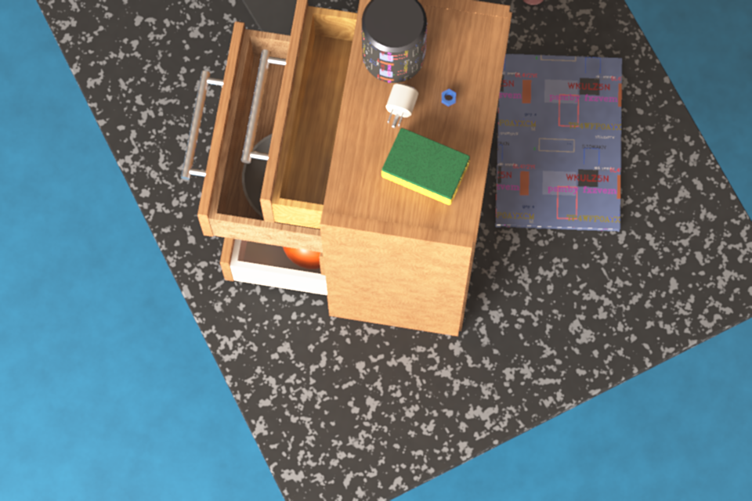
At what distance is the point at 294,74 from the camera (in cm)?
248.7

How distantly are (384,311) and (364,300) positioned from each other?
51 mm

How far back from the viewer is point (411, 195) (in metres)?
2.416

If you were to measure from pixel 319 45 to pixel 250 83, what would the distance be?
145 millimetres

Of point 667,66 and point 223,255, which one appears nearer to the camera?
point 223,255

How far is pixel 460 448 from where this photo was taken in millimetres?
2806

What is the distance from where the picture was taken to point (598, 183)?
2891mm

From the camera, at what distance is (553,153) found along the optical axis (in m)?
2.902

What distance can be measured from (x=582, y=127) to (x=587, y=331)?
0.944ft

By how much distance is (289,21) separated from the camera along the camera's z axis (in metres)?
2.955

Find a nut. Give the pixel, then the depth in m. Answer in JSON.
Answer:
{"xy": [450, 93], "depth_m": 2.442}

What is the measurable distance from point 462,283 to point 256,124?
0.320m

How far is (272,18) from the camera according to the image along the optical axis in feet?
9.700

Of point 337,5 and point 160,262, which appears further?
point 160,262

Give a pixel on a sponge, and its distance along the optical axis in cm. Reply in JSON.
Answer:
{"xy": [425, 166], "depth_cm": 239.7}

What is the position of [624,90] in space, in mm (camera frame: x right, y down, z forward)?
(348, -224, 2936)

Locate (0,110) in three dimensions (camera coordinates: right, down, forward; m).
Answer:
(-0.660, -0.246, 3.683)

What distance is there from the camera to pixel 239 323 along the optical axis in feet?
9.354

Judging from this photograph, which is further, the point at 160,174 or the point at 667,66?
the point at 667,66
